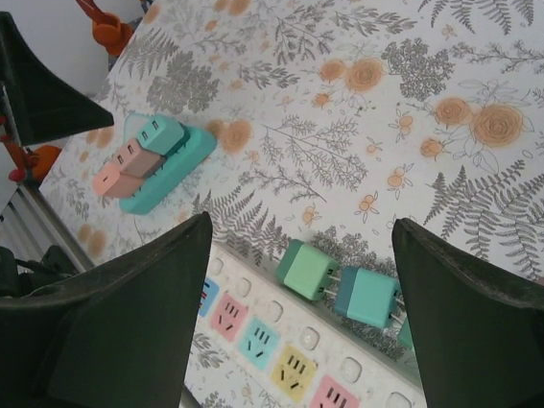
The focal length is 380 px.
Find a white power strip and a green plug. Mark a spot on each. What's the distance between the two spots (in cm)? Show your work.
White power strip: pixel (270, 336), depth ~ 33.0 cm
Green plug: pixel (305, 271), depth ~ 33.8 cm
Difference across the image ~ 6.4 cm
Depth difference = 33.8 - 33.0 = 0.8 cm
Straight-line distance = sqrt(difference across the image**2 + depth difference**2) = sqrt(6.4**2 + 0.8**2) = 6.4 cm
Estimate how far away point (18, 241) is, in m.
0.642
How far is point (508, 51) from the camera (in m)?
0.341
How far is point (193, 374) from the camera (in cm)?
39.1
